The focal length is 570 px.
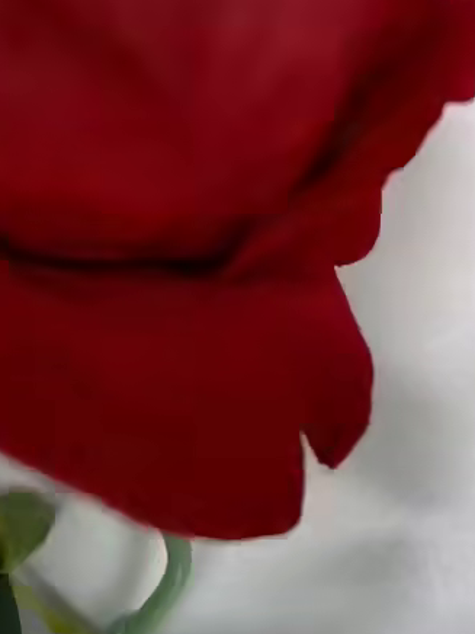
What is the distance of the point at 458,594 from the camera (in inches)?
4.86

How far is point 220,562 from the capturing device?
0.383 feet

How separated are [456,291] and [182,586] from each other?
8.1cm

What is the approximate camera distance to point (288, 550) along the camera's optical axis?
4.64 inches

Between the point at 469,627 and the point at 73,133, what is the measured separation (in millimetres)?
130

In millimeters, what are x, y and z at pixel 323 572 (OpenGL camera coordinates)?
(18, -53, -119)

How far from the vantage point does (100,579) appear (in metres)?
0.12

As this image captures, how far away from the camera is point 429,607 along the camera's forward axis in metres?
0.12

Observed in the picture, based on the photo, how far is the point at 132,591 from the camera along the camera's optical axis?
0.12 meters

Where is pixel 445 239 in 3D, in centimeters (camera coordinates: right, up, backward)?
(3.9, 1.5, -10.6)

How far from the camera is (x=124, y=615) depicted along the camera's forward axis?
0.12 m

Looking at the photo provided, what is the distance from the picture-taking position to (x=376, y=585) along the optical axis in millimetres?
121

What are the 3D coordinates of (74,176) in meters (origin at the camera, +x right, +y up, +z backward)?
(-0.025, 0.021, -0.087)

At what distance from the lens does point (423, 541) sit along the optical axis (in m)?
0.12

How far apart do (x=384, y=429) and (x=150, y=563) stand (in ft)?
0.18
